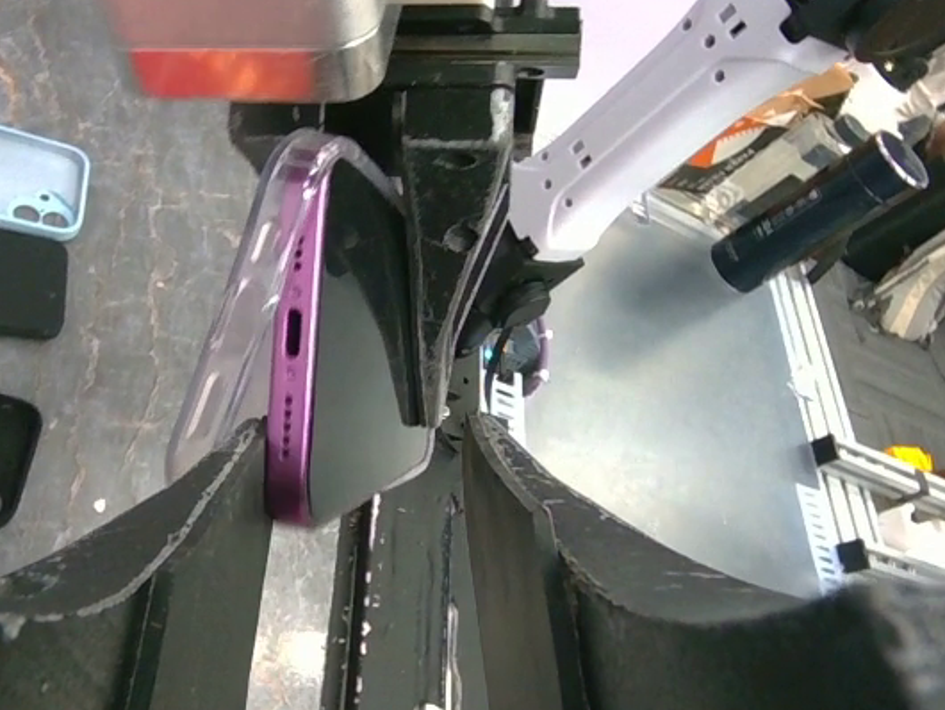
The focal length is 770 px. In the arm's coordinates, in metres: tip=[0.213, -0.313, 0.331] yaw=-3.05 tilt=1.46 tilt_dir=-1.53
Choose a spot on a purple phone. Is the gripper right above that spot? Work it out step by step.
Purple phone: pixel (350, 439)
Spot straight below the gripper: (98, 677)
Offset right in the image ~ 0.000 m
Offset up in the image ~ 0.002 m
Image right, in the arm's axes = (cos(yaw), sin(yaw)) = (cos(-3.05), sin(-3.05)) = (-0.996, -0.091)
Image up, in the arm's axes = (-sin(yaw), cos(yaw)) = (0.091, -0.996)
Move = offset right * image right + offset up * image up = 0.000 * (-0.996, -0.091) + 0.002 * (0.091, -0.996) = (0.000, -0.002) m
Target = tip + move = (0.213, -0.313) + (0.000, -0.002) = (0.213, -0.315) m
Distance to move = sqrt(0.000**2 + (-0.002)**2) = 0.002 m
Lined up (within 0.02 m)? 0.002 < 0.02, so yes
